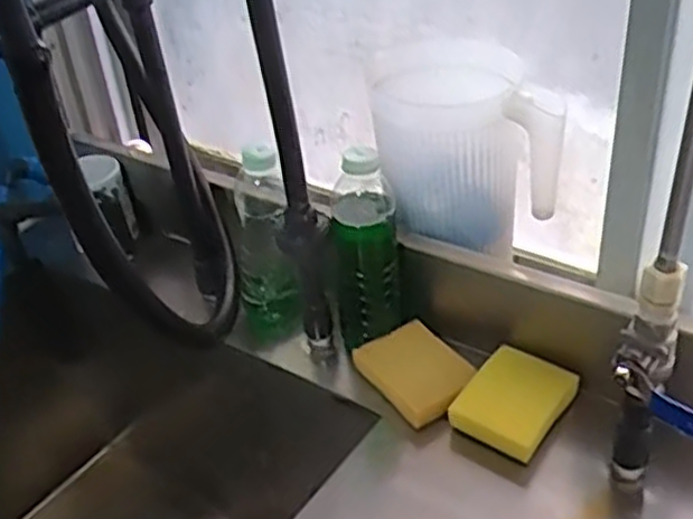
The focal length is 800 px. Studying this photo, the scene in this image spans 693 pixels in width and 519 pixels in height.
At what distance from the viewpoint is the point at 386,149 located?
74.4 cm

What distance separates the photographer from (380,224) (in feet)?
2.348

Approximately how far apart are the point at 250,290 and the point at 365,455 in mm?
222

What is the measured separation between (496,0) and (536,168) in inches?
6.74

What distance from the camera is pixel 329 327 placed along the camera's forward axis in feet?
2.647

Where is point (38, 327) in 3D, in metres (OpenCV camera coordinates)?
(-0.411, 0.090, 1.061)

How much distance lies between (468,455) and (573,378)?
0.114m

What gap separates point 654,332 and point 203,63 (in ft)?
2.358

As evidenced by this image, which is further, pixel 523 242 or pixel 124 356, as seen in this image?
pixel 124 356

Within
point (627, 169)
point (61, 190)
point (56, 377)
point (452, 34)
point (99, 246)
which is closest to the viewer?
point (61, 190)

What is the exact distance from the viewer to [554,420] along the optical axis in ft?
2.248

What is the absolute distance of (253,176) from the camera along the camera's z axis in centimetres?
75.1

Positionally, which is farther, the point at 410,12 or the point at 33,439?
the point at 33,439

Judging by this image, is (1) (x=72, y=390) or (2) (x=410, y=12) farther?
(1) (x=72, y=390)

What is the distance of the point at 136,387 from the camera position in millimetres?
1194

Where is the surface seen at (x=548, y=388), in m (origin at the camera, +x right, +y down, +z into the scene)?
(0.174, 0.112, 0.693)

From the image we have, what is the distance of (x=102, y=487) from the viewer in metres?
1.146

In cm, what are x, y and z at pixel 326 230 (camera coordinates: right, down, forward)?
(-1.8, -2.6, 72.7)

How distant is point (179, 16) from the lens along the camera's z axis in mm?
990

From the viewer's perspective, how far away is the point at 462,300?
84.9 centimetres

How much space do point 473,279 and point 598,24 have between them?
0.914 ft

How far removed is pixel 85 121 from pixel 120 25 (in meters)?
0.282

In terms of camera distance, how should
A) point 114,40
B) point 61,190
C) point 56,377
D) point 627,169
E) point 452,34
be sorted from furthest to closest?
point 56,377, point 114,40, point 452,34, point 627,169, point 61,190
